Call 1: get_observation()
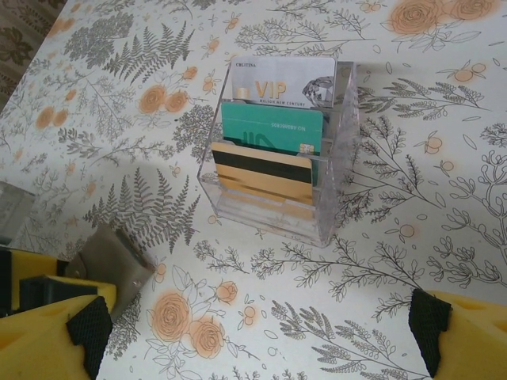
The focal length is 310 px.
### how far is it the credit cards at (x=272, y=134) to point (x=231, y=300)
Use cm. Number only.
13.5

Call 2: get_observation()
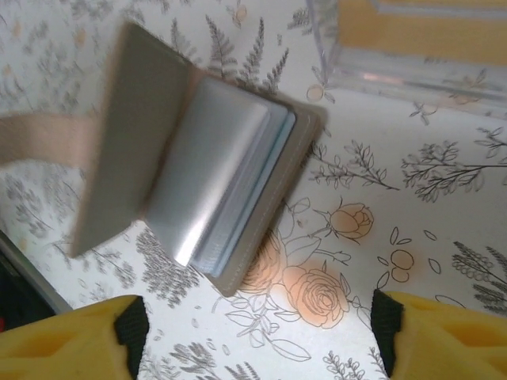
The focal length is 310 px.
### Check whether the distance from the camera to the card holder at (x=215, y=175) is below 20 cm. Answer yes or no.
yes

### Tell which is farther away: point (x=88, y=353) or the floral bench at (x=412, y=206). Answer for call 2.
floral bench at (x=412, y=206)

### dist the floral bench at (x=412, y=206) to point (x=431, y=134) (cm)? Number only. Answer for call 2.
3.0

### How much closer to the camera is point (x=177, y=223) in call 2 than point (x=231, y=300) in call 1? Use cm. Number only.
7.8

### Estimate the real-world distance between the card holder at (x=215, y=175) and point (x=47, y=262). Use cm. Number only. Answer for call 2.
20.7

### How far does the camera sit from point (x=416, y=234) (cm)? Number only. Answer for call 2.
12.6

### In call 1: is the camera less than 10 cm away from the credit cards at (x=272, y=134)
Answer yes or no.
no

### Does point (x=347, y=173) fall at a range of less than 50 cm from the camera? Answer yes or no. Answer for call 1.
yes

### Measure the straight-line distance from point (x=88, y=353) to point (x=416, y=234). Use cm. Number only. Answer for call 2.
12.0

